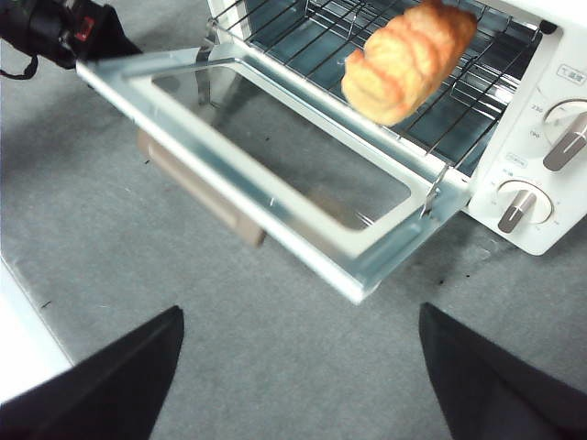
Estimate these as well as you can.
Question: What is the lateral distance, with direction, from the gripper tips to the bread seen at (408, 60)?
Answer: Looks like 7.5 cm to the right.

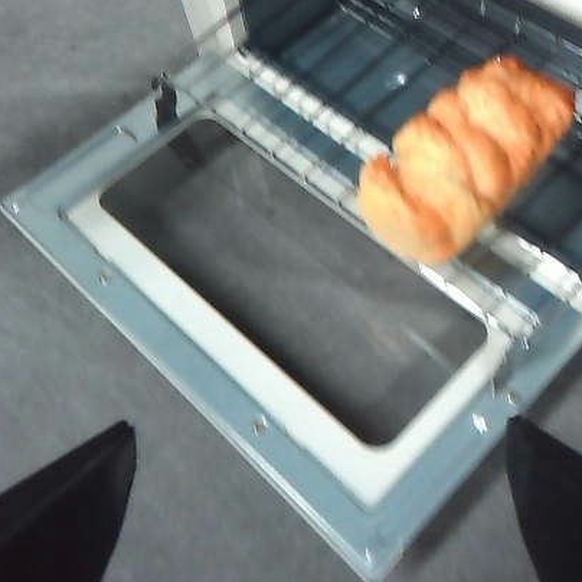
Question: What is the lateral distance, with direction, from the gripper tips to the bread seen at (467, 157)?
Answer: Looks like 6.3 cm to the right.

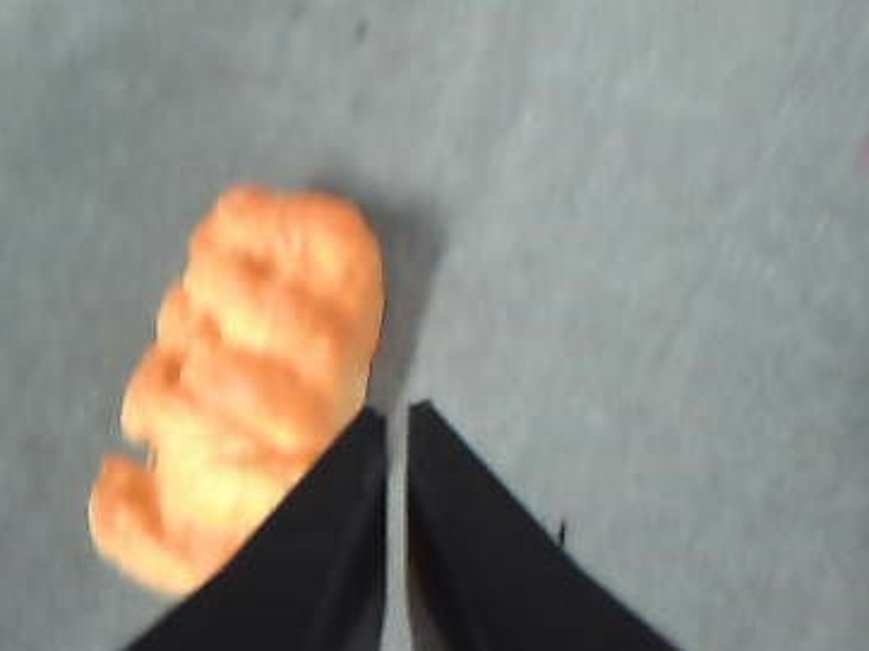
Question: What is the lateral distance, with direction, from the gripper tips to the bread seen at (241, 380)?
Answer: Looks like 3.9 cm to the left.

